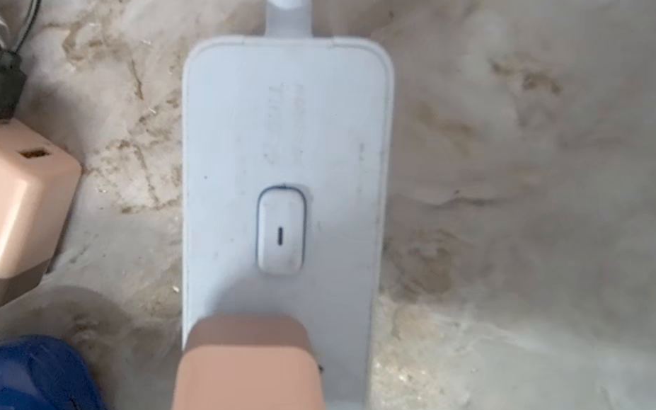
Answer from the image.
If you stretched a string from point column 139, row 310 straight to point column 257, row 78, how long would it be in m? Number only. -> 0.093
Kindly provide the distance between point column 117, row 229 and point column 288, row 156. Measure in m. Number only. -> 0.079
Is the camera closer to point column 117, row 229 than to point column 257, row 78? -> no
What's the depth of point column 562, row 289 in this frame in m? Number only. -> 0.129
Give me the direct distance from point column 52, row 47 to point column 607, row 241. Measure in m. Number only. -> 0.157
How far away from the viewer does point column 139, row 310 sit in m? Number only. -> 0.146
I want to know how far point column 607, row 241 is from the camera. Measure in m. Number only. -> 0.126
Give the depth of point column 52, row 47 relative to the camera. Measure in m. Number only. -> 0.131
